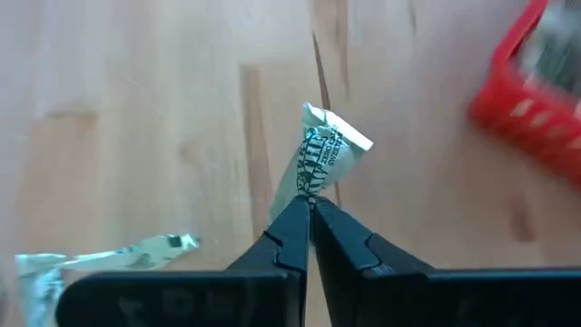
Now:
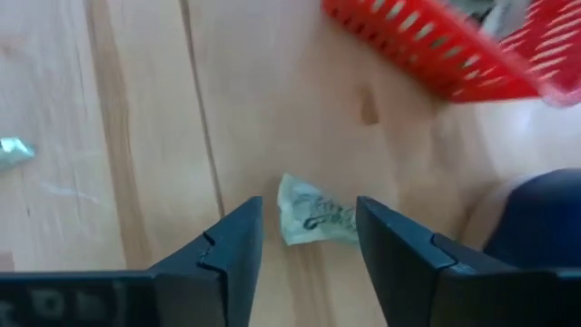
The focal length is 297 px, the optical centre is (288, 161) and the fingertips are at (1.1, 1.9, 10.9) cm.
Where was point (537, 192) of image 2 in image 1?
out of view
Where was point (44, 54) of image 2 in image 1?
[210, 158]
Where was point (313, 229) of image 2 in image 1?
out of view
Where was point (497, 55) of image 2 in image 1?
out of view
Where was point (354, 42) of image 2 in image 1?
[502, 145]
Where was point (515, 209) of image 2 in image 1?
out of view
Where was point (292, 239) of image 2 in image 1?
out of view
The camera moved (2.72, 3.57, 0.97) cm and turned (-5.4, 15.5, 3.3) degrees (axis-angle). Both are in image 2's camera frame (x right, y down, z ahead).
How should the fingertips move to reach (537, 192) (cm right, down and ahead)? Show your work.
In image 1: out of view, so can't triangulate
Depth by eye ~ 12.4 cm
Right of the camera ~ 10.6 cm
Down from the camera ~ 1.3 cm
Offset = (right, down, depth) - fingertips = (10.6, 1.3, 12.4) - (1.1, 1.9, 10.9) = (9.5, -0.6, 1.5) cm
Would closing now pinch that exact spot? no
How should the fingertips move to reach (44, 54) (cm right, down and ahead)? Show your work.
In image 1: (210, 158)
Lens distortion: small
Without the rotation = (210, 158) rotated by (5.4, -15.5, -3.3) degrees = (113, 135)
Shift in y = 135 - 54 = 81 px
Pixels from centre = 135 - 161 = -26 px
Depth = (focal length * move down - pixels from centre * move ahead) / shift = (297 * 3.57 - (-26) * 0.97) / 81 = (1060.29 - (-25.22)) / 81 = 1085.51 / 81 = 13.4 cm
Right of the camera ~ -11.2 cm
Down from the camera ~ -4.9 cm
Offset = (right, down, depth) - fingertips = (-11.2, -4.9, 13.4) - (1.1, 1.9, 10.9) = (-12.3, -6.8, 2.5) cm
Would closing now pinch that exact spot? no
